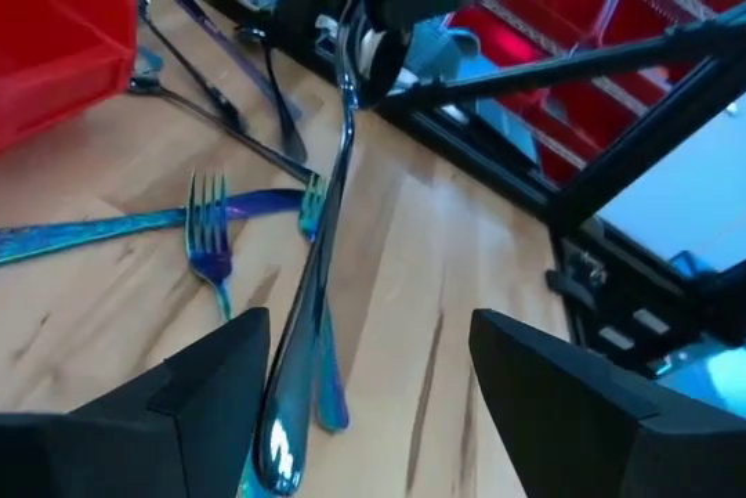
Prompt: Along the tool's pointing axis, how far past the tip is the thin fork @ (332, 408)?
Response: The thin fork @ (332, 408) is 3.6 in ahead.

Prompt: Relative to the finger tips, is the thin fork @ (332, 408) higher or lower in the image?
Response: The thin fork @ (332, 408) is lower in the image.

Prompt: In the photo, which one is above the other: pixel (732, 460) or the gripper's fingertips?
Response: The gripper's fingertips appear above pixel (732, 460) in the photo.

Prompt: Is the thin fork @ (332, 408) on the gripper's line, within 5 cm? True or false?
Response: false

